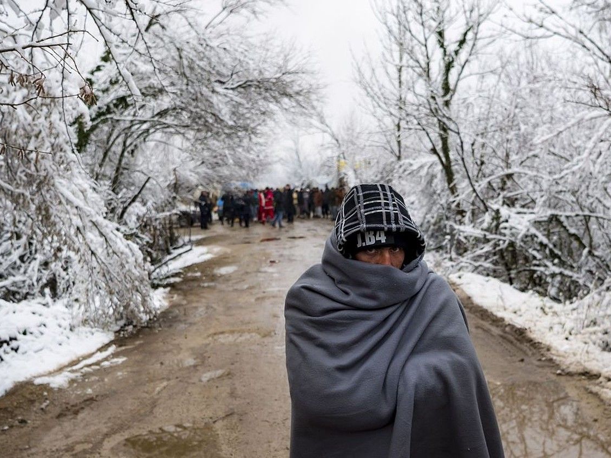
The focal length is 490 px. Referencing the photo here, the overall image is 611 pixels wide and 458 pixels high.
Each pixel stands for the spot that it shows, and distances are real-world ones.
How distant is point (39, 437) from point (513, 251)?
28.4ft

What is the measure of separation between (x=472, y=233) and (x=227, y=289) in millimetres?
4868

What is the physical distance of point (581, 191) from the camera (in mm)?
7769

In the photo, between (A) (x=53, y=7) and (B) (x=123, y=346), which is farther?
(B) (x=123, y=346)

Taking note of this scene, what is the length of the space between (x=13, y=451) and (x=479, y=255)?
905 centimetres

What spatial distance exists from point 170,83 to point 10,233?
4.75 metres

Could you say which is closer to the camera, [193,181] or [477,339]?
[477,339]

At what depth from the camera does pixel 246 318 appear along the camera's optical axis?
758 centimetres

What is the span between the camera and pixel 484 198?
10.8 m

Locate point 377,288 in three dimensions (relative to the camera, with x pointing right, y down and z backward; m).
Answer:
(0.26, 0.22, -1.80)

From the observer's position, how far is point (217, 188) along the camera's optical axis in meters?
27.2

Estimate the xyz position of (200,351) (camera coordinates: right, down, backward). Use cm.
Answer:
(-132, 154, -615)

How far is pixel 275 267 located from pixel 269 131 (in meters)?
3.65

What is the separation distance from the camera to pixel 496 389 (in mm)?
4695

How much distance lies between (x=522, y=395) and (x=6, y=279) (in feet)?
25.6

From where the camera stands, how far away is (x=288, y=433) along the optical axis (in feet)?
13.4

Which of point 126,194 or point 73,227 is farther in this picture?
point 126,194

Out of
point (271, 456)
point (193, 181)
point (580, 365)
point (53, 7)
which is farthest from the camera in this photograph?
point (193, 181)

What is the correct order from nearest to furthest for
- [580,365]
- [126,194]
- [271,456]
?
[271,456] → [580,365] → [126,194]

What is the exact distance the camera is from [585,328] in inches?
221

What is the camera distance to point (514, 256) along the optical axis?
993 cm

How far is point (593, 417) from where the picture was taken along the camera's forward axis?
4.04m

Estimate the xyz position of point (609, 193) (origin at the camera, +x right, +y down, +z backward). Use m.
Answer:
(4.56, -0.53, -7.30)
